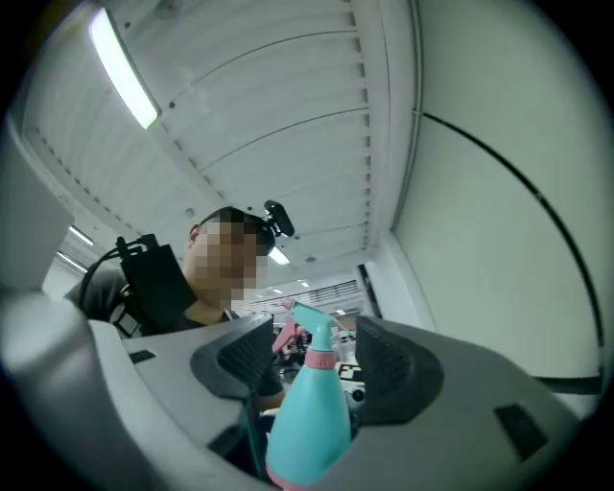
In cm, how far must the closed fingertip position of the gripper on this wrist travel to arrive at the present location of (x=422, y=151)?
161.7

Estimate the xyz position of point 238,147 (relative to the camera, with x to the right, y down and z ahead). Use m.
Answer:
(-0.723, -1.008, 1.200)

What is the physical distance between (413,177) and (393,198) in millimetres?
417

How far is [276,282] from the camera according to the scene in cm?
373.9

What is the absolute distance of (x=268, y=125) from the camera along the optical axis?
1.091 meters

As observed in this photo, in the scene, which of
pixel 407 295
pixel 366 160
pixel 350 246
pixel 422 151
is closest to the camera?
pixel 422 151

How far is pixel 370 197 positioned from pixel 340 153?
83.2cm

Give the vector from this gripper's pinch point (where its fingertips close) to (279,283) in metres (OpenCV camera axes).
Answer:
(-0.801, 0.921, 3.623)

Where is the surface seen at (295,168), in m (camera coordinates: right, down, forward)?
(-0.172, -0.899, 1.526)

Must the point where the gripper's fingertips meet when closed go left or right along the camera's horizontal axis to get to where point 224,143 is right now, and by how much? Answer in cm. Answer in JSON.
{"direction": "left", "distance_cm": 84.9}

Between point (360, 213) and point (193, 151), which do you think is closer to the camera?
point (193, 151)

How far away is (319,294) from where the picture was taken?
6.039 m

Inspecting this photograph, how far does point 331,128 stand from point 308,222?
1.406m

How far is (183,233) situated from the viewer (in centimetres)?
196.6

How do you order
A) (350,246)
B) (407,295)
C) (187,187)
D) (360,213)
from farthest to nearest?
(350,246), (360,213), (407,295), (187,187)

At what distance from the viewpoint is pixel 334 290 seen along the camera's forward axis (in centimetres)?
606.3

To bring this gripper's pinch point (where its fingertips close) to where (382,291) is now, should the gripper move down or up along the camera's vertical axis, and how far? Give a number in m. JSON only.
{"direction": "down", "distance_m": 1.035}

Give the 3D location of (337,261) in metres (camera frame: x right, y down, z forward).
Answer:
(0.667, 0.357, 3.494)

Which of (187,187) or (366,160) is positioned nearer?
(187,187)

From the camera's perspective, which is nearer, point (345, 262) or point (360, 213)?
point (360, 213)

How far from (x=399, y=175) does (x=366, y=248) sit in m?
2.165

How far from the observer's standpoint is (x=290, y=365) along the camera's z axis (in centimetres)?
358.9

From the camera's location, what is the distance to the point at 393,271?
2234 millimetres

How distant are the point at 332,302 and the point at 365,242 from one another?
3.878m

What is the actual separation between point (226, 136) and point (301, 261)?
108.45 inches

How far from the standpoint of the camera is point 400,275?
6.528 ft

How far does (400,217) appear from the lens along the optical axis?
6.065ft
